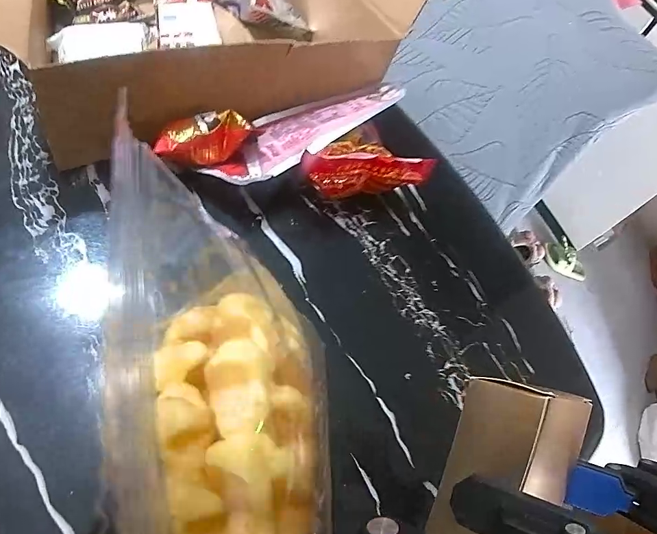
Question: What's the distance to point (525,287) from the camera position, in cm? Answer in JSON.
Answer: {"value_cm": 30.8}

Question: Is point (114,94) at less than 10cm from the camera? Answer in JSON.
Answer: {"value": false}

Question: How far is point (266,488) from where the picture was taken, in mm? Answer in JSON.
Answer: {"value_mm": 69}

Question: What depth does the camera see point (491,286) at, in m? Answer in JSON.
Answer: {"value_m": 0.293}

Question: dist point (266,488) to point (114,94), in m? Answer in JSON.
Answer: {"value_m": 0.214}

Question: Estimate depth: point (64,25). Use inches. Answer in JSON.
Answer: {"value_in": 11.2}

